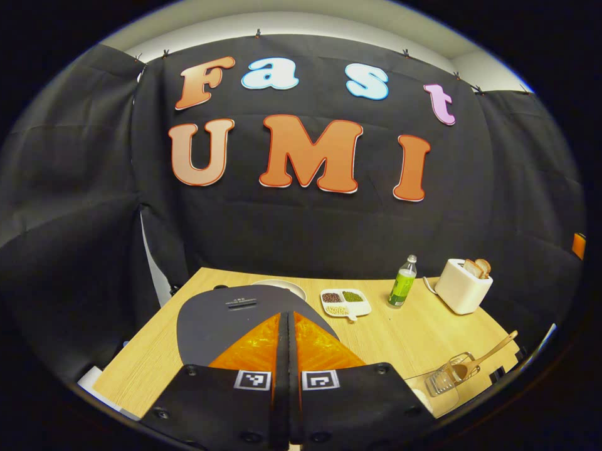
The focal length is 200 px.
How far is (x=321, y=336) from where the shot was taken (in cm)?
11.1

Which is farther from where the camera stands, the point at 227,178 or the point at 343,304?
the point at 227,178

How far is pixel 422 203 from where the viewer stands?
0.753m

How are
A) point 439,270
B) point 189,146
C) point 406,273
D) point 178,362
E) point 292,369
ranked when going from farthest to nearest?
point 439,270 > point 189,146 > point 406,273 > point 178,362 > point 292,369

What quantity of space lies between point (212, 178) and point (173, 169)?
0.222 metres

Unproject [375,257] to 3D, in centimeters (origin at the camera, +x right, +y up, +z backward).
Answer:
(32.7, -15.8, -82.7)

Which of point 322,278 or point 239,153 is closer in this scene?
point 239,153

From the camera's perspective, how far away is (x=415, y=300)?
2.073ft

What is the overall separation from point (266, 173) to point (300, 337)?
70.8cm

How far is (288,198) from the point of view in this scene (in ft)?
2.503

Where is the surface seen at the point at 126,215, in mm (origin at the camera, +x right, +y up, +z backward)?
(-801, 56, -667)

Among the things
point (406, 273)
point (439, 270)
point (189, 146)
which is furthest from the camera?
point (439, 270)

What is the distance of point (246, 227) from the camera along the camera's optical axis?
811 millimetres

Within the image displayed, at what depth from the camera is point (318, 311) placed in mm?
580

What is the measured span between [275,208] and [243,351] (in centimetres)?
70.8

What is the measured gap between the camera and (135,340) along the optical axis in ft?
1.005

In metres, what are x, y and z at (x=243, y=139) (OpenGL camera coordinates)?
(-0.215, 0.383, -0.691)

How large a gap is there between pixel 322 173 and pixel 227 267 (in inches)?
25.15

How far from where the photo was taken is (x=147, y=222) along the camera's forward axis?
810 millimetres

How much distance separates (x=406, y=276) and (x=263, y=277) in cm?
54.2

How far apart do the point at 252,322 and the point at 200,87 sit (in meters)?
1.007

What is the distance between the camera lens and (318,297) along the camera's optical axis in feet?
2.196

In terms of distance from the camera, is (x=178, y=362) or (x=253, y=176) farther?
(x=253, y=176)
